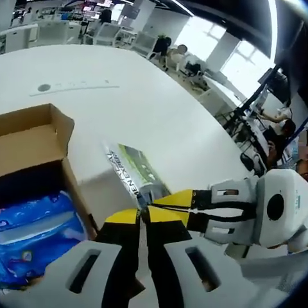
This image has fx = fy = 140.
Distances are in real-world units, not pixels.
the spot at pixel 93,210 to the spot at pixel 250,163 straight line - 65.0 cm
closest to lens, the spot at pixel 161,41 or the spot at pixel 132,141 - the spot at pixel 132,141
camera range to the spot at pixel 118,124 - 30.3 cm
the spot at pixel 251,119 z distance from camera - 72.9 cm
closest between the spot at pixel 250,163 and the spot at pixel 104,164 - the spot at pixel 104,164
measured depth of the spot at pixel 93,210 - 17.8 cm
